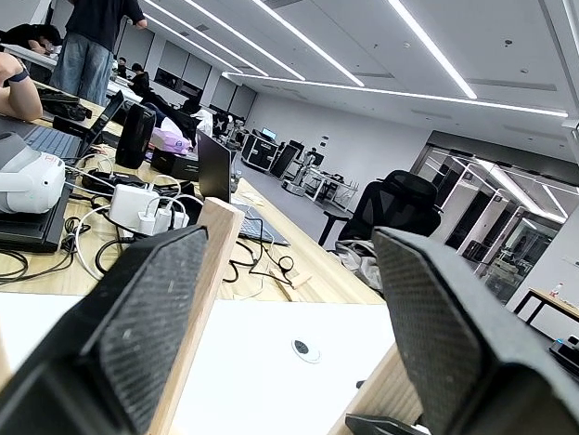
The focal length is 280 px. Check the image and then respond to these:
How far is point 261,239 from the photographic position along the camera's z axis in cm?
88.4

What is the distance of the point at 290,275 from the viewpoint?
0.751 meters

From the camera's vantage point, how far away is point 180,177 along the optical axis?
112.9cm

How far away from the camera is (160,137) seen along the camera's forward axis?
3.500 ft

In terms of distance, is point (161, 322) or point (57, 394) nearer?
point (57, 394)

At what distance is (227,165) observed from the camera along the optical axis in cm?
76.7

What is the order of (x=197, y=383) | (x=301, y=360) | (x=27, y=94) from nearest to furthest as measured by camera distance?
(x=197, y=383), (x=301, y=360), (x=27, y=94)

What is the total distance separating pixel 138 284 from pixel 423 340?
2.63 inches

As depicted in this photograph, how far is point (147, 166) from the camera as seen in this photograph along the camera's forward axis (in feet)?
3.546

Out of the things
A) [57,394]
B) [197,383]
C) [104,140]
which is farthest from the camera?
[104,140]

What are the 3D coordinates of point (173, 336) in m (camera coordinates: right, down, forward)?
(-0.031, 0.032, 0.075)

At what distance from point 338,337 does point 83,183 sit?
68.5 cm

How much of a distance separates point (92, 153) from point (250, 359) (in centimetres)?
87.0

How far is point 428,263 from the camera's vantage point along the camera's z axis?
0.067 metres

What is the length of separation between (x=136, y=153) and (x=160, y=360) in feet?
3.460

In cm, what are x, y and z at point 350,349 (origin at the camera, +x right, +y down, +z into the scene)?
(11.9, 25.9, 54.2)

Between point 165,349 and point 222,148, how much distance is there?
30.33 inches

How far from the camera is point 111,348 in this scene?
0.052 meters

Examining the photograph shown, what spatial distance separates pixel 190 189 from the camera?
0.906 meters

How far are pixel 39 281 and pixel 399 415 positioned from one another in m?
0.460

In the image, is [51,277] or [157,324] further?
[51,277]

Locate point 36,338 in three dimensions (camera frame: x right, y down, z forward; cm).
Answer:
(-26.9, 12.9, 29.4)

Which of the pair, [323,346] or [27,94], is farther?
[27,94]
